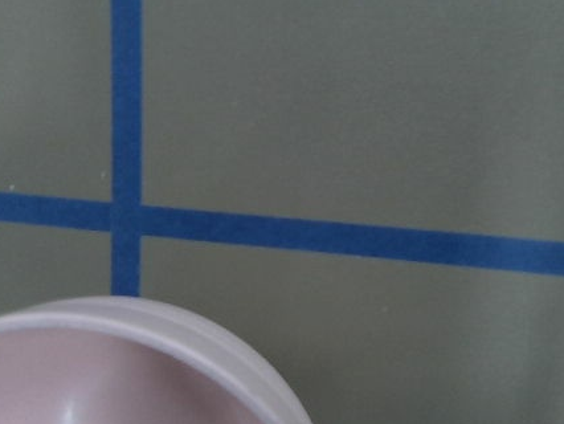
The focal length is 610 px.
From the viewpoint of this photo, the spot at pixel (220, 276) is 195 millimetres away.
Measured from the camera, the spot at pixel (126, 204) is 196 millimetres away.
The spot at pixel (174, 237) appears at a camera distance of 196 millimetres.
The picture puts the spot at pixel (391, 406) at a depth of 193 millimetres.
